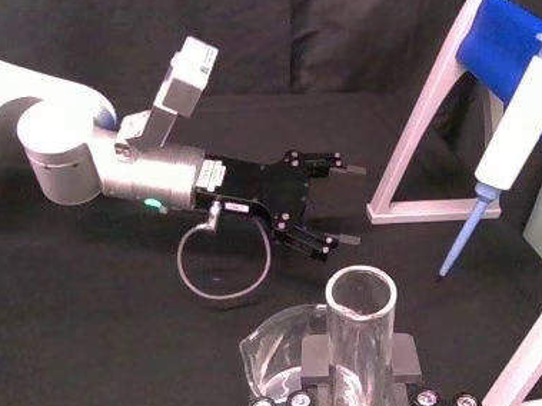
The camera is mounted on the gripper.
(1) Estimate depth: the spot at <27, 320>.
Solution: 52.0 centimeters.
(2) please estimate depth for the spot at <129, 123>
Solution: 46.9 centimeters.
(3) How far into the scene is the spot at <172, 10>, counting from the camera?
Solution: 83.6 centimeters.
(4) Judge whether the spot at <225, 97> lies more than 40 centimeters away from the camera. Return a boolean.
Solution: True
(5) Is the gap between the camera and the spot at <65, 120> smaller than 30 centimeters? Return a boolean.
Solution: False
